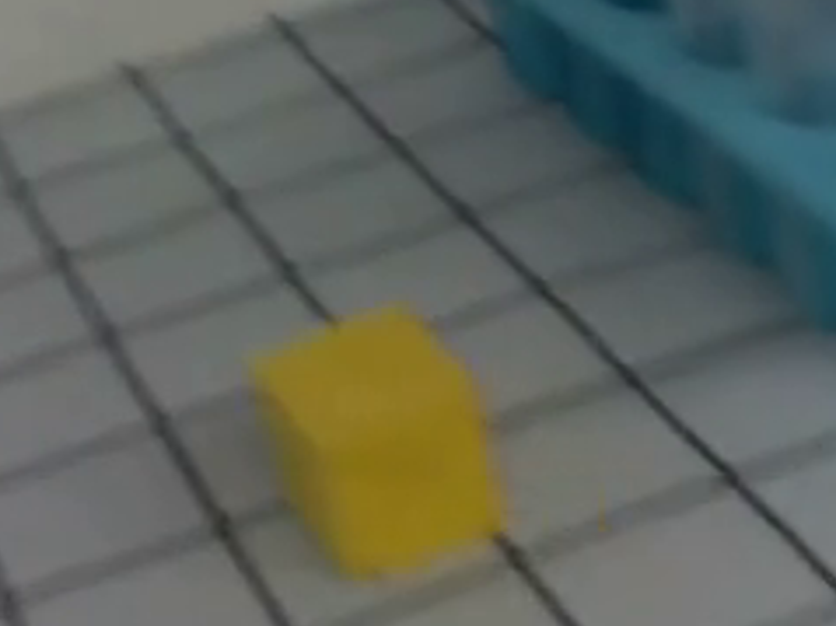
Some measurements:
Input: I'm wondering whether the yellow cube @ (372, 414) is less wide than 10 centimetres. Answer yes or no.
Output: Yes
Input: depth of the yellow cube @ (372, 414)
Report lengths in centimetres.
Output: Around 40.8 centimetres.
